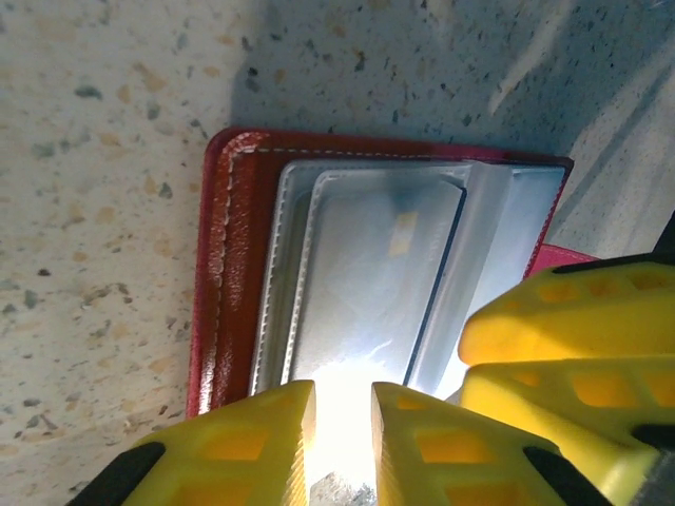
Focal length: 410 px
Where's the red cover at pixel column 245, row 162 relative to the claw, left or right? Left.
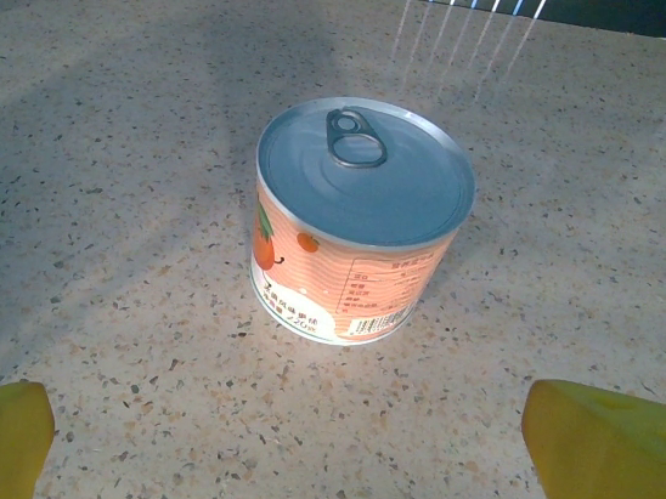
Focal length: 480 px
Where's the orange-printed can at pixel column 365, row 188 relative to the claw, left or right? Right.
